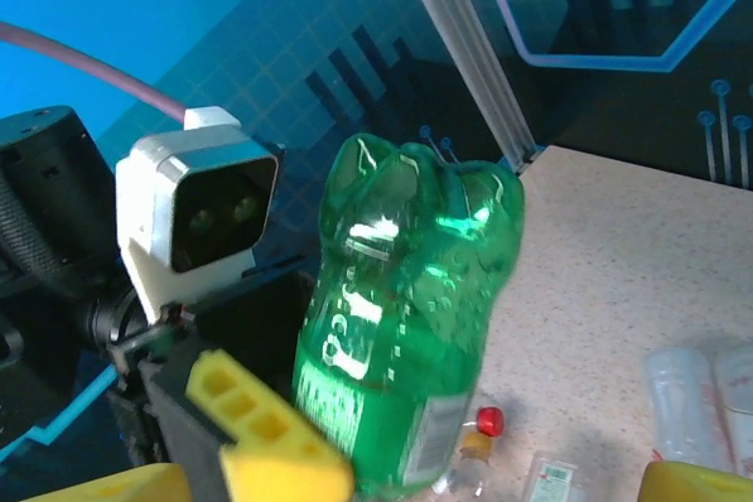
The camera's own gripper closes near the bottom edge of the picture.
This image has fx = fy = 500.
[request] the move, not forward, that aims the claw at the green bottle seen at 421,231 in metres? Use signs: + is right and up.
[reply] (0.003, 0.030)
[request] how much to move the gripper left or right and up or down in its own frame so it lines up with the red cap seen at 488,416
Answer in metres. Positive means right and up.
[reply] (0.081, -0.249)
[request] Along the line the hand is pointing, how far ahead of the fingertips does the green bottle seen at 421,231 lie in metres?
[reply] 0.062
